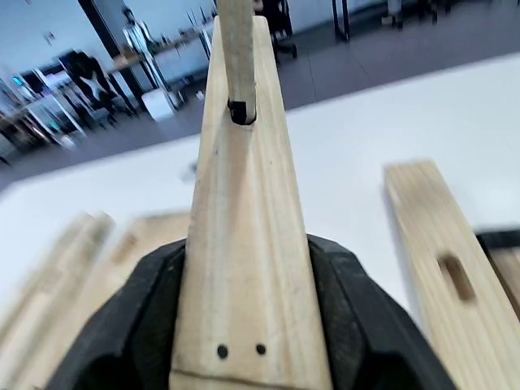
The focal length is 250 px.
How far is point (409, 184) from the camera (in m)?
0.202
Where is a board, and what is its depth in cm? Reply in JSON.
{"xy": [472, 329], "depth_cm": 12.7}
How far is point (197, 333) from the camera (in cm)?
7.0
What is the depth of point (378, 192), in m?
0.220
